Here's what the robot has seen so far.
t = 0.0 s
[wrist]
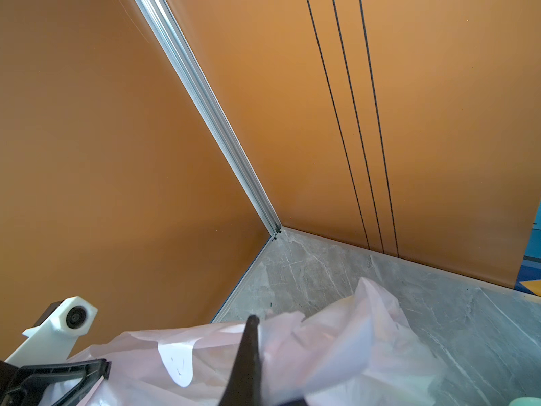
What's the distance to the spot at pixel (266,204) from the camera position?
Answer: 79.8 cm
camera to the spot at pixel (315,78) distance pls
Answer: 41.0 cm
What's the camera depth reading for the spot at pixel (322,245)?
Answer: 69.9 cm
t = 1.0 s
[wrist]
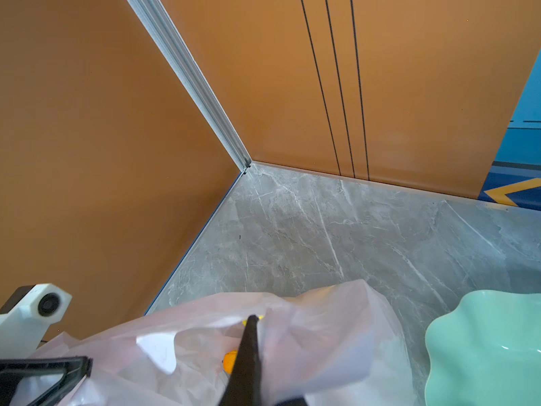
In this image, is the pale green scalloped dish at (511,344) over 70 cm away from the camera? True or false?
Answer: False
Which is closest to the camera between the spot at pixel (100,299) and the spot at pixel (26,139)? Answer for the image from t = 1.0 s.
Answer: The spot at pixel (26,139)
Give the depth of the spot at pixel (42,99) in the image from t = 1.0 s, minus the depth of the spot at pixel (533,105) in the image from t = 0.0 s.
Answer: 11.5 cm
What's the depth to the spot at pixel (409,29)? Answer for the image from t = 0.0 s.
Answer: 29.3 cm
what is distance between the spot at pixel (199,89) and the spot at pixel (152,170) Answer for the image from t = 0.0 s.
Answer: 22.9 cm
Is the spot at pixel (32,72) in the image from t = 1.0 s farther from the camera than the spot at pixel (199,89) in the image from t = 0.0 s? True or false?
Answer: False
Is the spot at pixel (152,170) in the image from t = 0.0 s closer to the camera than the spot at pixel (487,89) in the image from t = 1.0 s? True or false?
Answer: False
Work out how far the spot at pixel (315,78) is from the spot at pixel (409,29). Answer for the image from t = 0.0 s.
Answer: 15.3 cm
